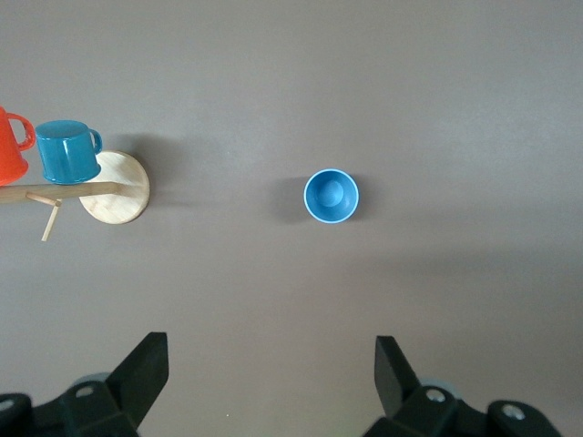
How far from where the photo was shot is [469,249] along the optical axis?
61.3 centimetres

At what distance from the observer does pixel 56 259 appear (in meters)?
0.666

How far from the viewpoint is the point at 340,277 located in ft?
2.082

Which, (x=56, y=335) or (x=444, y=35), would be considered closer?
(x=444, y=35)

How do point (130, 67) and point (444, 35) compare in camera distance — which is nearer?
point (444, 35)

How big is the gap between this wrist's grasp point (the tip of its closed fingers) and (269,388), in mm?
571

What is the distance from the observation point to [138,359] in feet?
0.411

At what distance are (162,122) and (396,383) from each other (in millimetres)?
610

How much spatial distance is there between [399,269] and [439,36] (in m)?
0.392

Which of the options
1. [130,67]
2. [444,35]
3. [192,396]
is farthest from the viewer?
[192,396]

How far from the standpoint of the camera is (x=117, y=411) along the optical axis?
0.305 feet

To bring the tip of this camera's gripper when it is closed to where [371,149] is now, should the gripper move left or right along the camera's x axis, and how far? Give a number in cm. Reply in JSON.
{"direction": "right", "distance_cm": 14.1}

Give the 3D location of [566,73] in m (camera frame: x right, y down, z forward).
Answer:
(0.436, -0.240, 0.563)

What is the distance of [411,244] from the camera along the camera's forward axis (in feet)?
2.029

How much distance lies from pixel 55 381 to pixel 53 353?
0.060 metres

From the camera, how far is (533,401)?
0.643m

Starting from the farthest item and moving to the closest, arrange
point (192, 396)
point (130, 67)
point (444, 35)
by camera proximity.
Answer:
point (192, 396) > point (130, 67) > point (444, 35)

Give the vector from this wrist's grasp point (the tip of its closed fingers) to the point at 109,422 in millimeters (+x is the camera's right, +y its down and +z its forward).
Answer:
(-35, -13, -79)

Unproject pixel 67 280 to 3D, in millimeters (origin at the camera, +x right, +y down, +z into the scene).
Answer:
(-434, 112, 670)

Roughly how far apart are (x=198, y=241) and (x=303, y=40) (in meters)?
0.392

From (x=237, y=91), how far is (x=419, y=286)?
1.529 feet

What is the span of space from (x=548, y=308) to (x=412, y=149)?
1.220 feet

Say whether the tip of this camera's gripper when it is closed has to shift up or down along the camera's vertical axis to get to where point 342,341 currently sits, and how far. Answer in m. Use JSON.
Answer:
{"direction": "down", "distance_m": 0.159}

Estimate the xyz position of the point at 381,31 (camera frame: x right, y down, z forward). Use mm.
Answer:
(142, -312, 573)

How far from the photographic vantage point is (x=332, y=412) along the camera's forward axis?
0.673 m

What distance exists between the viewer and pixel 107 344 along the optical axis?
2.241ft

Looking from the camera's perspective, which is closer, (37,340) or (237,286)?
(237,286)
